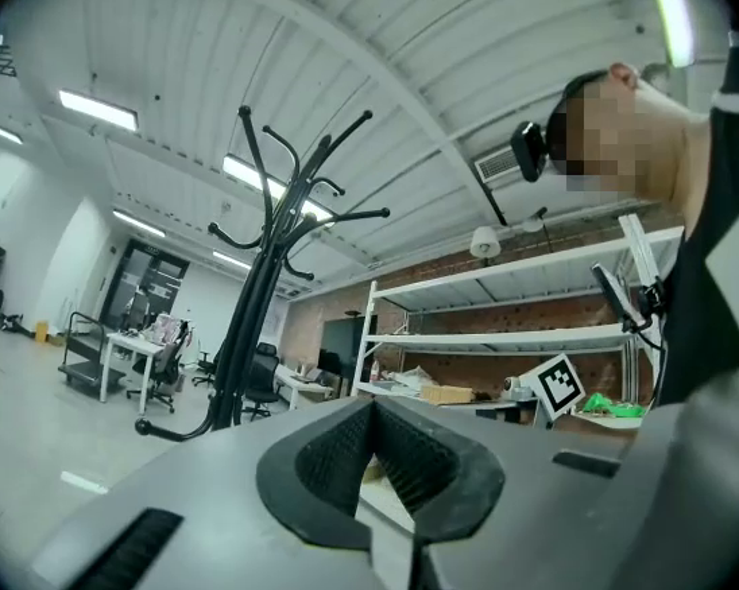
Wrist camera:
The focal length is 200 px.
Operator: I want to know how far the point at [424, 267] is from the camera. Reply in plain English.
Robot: The point at [424, 267] is at a depth of 8.3 feet.
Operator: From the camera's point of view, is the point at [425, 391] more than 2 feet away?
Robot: yep
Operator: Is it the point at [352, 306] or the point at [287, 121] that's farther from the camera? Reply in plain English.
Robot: Of the pair the point at [352, 306] and the point at [287, 121], the one farther out is the point at [352, 306].
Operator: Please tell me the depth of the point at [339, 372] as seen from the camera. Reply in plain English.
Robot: The point at [339, 372] has a depth from the camera of 7.8 feet.
